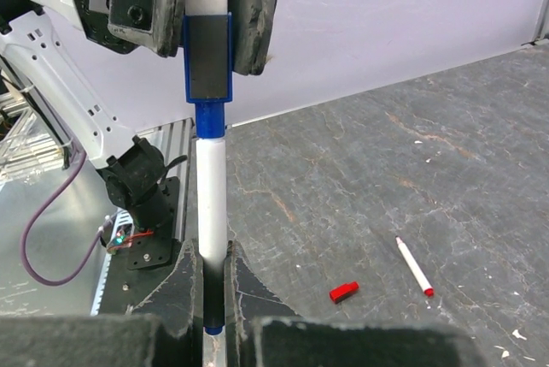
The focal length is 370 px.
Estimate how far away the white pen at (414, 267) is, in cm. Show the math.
True size ~ 8.3 cm
Edges: (396, 236), (431, 296)
Size in pixels = sqrt((431 - 396)**2 + (296 - 236)**2) = 69 px
Distance from the camera = focal length * true size / size in pixels = 370 * 8.3 / 69 = 44.5 cm
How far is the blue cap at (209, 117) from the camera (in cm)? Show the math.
True size ~ 1.0 cm
Edges: (209, 103), (210, 138)
Size in pixels = sqrt((210 - 209)**2 + (138 - 103)**2) = 35 px
Distance from the camera = focal length * true size / size in pixels = 370 * 1.0 / 35 = 10.6 cm
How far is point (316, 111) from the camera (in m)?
0.708
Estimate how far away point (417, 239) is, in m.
0.452
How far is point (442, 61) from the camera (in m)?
0.748
